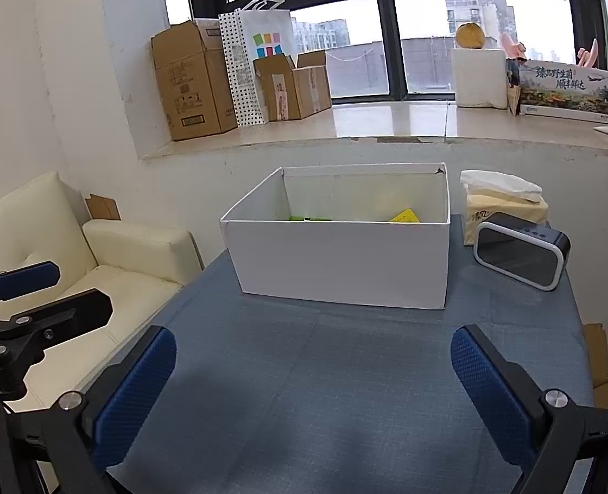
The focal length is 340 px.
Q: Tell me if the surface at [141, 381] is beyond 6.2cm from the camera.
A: Yep.
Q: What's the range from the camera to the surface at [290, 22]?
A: 103.9cm.
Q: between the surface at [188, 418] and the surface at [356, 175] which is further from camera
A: The surface at [356, 175].
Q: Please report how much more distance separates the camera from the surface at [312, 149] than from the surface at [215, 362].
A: 34.1cm.
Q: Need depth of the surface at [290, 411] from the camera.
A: 30.2cm.
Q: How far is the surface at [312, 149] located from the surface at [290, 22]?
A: 70.2cm.
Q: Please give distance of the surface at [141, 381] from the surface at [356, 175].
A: 49.8cm.
